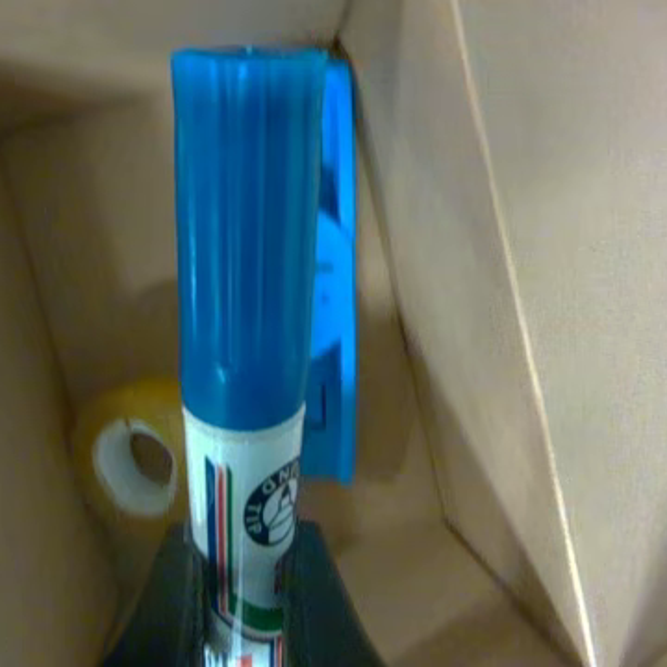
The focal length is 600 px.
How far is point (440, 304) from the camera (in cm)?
18.0
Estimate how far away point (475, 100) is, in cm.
12.7
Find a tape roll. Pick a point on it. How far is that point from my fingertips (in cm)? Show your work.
Where the fingertips would meet: at (245, 552), depth ≈ 9.5 cm
Tape roll: at (138, 503), depth ≈ 20.8 cm
Forward = object depth - fingertip depth = 20.8 - 9.5 = 11.3 cm
Right of the fingertips ≈ -3.7 cm
Down from the fingertips ≈ 2.5 cm
Straight-line distance = √(forward² + right² + down²) = √(11.3² + (-3.7)² + 2.5²) = 12.2 cm
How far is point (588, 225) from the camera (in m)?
0.14
